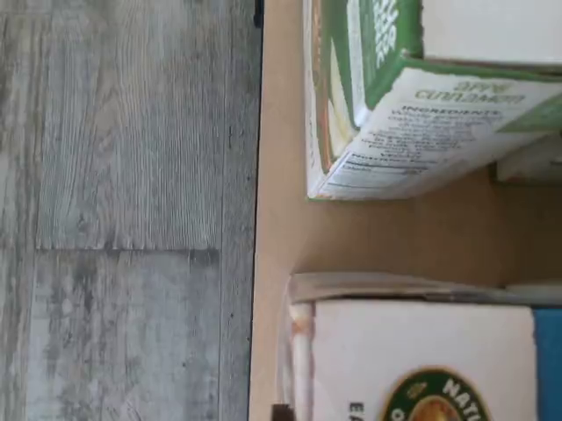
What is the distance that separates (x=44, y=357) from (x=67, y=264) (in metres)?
0.07

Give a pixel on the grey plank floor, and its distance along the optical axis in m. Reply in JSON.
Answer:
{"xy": [124, 210], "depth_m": 0.384}

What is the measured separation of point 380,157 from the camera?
0.19 metres

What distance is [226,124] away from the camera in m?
0.39

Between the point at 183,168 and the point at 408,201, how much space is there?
169 mm

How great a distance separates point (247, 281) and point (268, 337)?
0.277 feet

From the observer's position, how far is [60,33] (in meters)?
0.40

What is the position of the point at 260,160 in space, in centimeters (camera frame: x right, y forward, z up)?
(-1.7, 31.3, 3.5)

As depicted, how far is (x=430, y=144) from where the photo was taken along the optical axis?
168mm

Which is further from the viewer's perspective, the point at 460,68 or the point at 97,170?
the point at 97,170

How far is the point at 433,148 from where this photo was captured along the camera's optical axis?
6.88 inches

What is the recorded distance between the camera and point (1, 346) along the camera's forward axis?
1.216ft

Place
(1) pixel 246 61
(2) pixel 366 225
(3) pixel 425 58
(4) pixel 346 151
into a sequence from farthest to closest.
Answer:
(1) pixel 246 61 → (2) pixel 366 225 → (4) pixel 346 151 → (3) pixel 425 58

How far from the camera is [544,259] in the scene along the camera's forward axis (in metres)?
0.31

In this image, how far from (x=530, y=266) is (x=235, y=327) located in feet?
0.64

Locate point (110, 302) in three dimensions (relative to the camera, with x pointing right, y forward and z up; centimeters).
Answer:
(-12.6, 37.6, -5.8)

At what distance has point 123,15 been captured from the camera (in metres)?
0.40

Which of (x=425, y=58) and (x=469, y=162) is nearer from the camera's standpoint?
(x=425, y=58)
